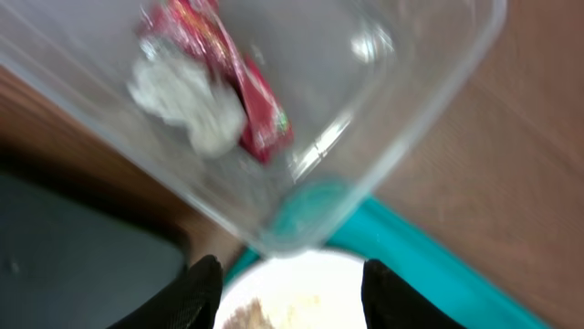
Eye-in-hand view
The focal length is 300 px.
planar end effector move to the red-and-white wrapper (cm; use signs: + is right and down) ... -6.0, -6.1
the red-and-white wrapper approach depth from the jaw tips (cm) ... 13.7
